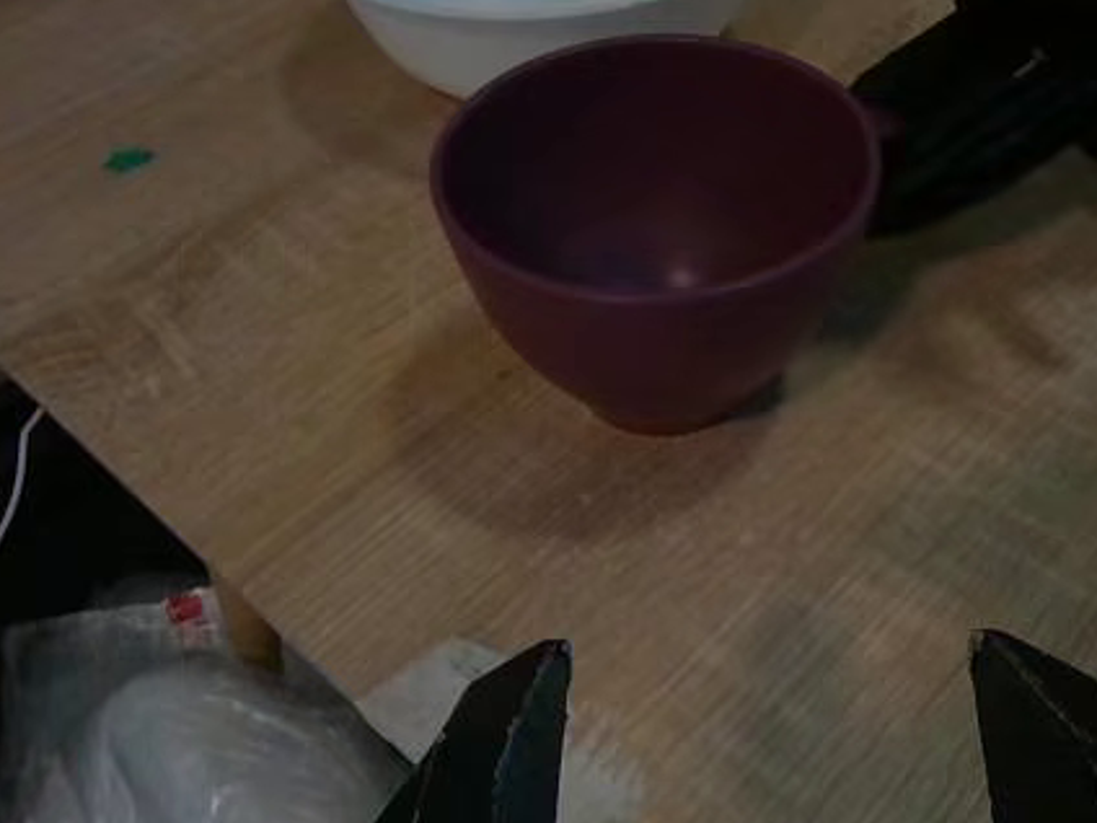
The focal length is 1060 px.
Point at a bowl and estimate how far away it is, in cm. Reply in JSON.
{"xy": [653, 200], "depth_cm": 27.6}
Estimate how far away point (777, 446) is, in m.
0.260
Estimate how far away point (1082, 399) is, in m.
0.265
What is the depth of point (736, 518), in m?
0.246
